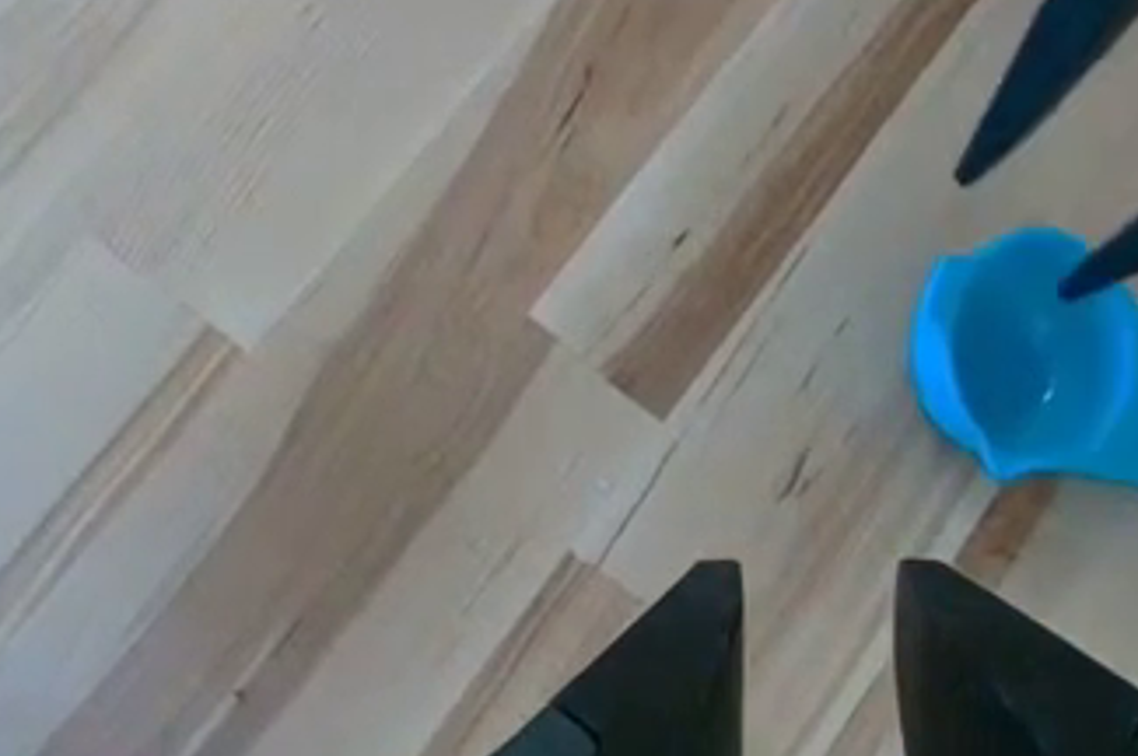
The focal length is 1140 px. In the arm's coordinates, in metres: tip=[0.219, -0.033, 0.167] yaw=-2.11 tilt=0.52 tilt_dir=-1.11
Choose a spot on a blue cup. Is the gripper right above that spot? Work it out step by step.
Blue cup: at (1059, 386)
Where the gripper would land: (556, 556)
Gap right in the picture ≈ 0.134 m
Gap up in the picture ≈ 0.045 m
Picture right, in the arm's axes = (cos(yaw), sin(yaw)) = (cos(-2.11), sin(-2.11)) = (-0.513, -0.858)
Picture up, in the arm's axes = (-sin(yaw), cos(yaw)) = (0.858, -0.513)
Move = gap right · picture right + gap up · picture up = 0.134 · (-0.513, -0.858) + 0.045 · (0.858, -0.513) = (-0.030, -0.138) m
Target = tip + move = (0.219, -0.033) + (-0.030, -0.138) = (0.189, -0.171) m
Length of the move = √((-0.030)² + (-0.138)²) = 0.141 m
Lined up (within 0.02 m)? 0.141 ≥ 0.02, so no
